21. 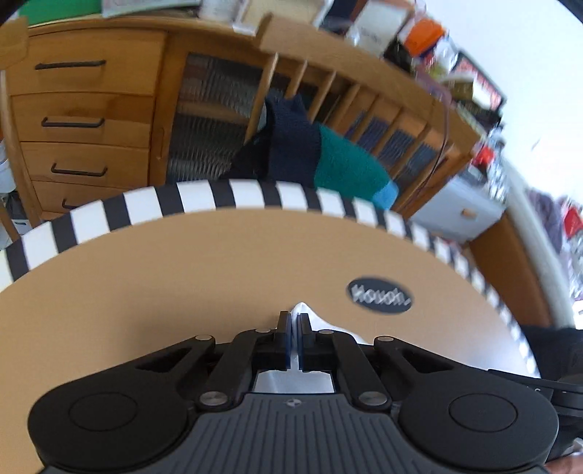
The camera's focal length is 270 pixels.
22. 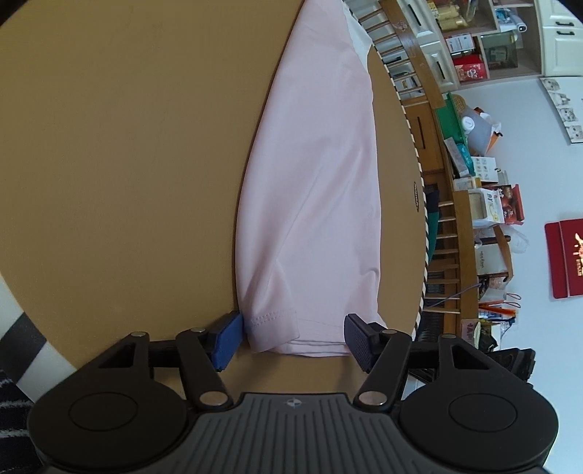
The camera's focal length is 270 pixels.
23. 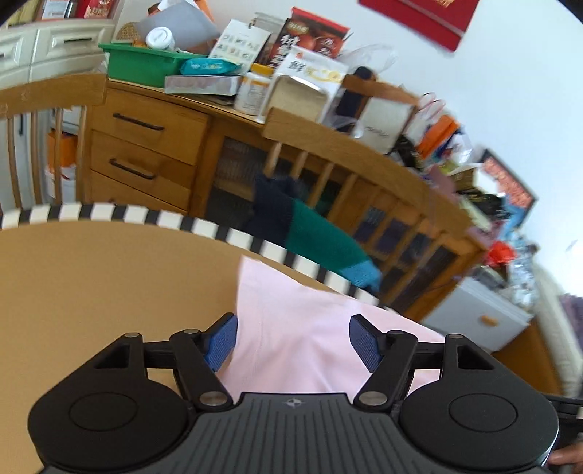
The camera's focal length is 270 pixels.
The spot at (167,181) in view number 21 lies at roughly 61 cm from the camera.
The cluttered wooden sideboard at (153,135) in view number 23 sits 56 cm from the camera.
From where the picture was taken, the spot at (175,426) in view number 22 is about 5 cm away.
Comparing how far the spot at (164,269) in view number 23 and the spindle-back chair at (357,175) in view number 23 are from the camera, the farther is the spindle-back chair at (357,175) in view number 23.
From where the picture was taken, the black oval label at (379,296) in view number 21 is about 23 cm away.
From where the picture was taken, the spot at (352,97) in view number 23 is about 53 cm away.
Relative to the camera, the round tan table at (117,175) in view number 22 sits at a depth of 11 cm.
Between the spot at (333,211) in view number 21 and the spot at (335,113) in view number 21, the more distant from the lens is the spot at (335,113) in view number 21.
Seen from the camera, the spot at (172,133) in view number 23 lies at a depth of 56 cm.
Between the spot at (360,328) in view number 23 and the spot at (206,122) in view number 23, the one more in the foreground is the spot at (360,328) in view number 23.
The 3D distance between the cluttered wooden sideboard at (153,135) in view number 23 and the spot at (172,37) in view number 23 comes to 26 cm.
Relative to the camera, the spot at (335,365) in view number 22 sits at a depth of 25 cm.
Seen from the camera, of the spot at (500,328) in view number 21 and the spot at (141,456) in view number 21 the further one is the spot at (500,328) in view number 21.
